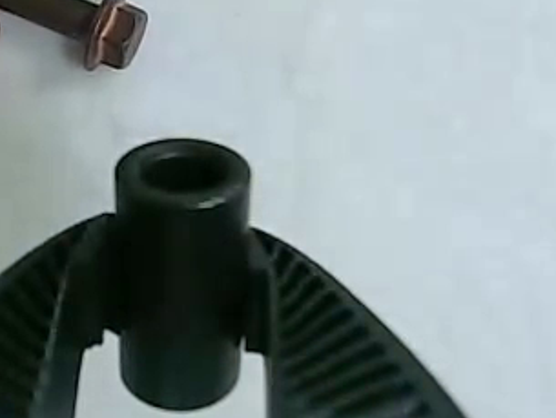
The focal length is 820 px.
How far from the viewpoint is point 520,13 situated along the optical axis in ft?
0.75

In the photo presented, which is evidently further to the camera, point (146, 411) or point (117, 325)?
point (146, 411)

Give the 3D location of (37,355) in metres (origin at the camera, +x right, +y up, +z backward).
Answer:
(-0.029, -0.018, -0.100)

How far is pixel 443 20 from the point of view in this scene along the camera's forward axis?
0.726 ft

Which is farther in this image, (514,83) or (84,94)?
(514,83)

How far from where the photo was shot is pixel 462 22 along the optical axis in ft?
0.73

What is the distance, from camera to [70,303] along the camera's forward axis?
0.11 m

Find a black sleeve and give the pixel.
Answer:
(181, 194)

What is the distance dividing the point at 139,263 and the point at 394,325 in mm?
90

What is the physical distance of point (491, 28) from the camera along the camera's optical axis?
0.22 m

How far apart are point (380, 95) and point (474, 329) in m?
0.06

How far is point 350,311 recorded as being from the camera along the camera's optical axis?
11.4 cm

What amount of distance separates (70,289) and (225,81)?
0.10m

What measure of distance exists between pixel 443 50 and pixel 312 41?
0.118 feet

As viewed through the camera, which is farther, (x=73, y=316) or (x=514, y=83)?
(x=514, y=83)

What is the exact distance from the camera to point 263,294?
12.1 cm

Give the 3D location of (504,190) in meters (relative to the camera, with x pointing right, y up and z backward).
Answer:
(0.056, 0.005, -0.213)

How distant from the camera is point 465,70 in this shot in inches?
8.63
